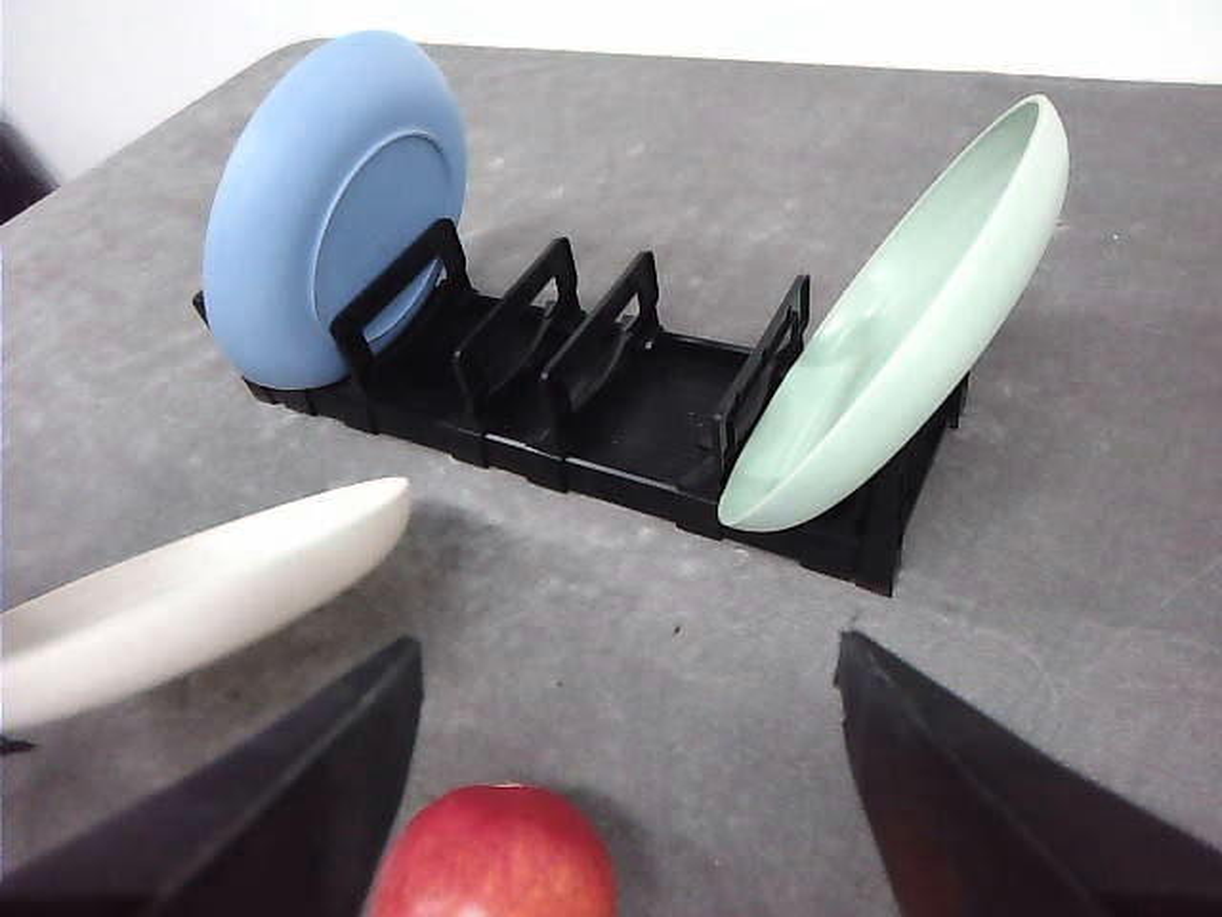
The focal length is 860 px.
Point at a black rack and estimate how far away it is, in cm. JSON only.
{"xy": [596, 402], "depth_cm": 47.1}
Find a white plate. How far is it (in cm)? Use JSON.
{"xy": [163, 612], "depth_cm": 27.3}
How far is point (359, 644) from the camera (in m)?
0.404
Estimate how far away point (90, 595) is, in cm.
36.6
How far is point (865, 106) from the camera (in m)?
0.660
